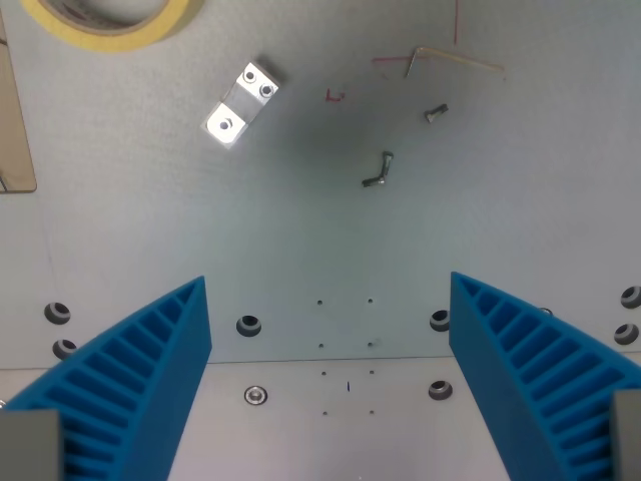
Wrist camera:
Looking at this photo, what's the depth of the spot at pixel (357,252)?
(A) 219mm (B) 492mm (C) 147mm (D) 329mm
Answer:
(D) 329mm
Distance from camera: which is greater, the spot at pixel (401,405) or the spot at pixel (544,121)?
(A) the spot at pixel (544,121) (B) the spot at pixel (401,405)
Answer:
(B) the spot at pixel (401,405)
Which one's further back, the spot at pixel (185,132) or the spot at pixel (284,324)?
(A) the spot at pixel (185,132) (B) the spot at pixel (284,324)
Answer:
(B) the spot at pixel (284,324)
